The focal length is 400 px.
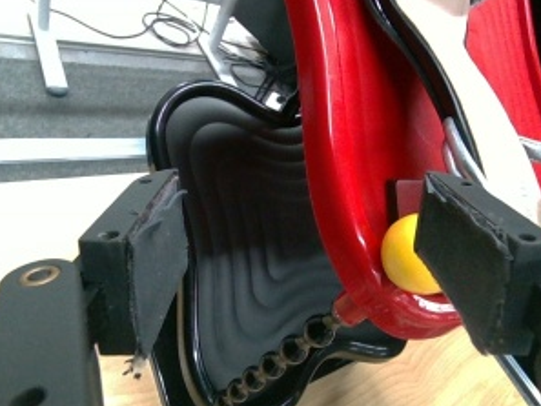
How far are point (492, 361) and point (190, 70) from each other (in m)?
1.672

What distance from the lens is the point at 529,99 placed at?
0.324 meters

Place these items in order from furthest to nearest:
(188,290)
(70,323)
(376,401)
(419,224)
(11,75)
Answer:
(11,75) → (376,401) → (188,290) → (419,224) → (70,323)

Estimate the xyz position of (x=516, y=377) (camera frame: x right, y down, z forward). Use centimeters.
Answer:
(40.0, 28.4, 63.0)

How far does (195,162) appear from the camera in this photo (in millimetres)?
347

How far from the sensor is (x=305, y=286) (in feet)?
1.315

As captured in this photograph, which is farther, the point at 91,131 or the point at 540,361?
the point at 91,131

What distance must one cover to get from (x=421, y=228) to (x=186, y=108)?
28.3cm

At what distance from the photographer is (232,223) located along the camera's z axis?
0.365 metres

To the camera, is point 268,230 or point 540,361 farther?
point 268,230

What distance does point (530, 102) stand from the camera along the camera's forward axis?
1.066ft

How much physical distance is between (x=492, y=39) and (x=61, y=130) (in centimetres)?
134.4

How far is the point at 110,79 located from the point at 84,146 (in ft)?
1.300

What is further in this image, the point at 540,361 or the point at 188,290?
the point at 188,290

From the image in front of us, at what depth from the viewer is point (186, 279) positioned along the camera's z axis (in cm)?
32.8

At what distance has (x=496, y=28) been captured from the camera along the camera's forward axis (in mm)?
302

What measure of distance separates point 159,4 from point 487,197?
7.648ft

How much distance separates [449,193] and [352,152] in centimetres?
8.8

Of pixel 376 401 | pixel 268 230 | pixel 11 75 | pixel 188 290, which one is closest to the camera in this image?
pixel 188 290

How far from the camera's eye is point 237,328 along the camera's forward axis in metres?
0.356

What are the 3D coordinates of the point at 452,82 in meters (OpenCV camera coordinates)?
(0.077, -0.051, 0.166)

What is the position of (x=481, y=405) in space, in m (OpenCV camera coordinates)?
(0.311, 0.298, 0.572)

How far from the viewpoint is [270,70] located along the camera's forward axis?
214.6 cm
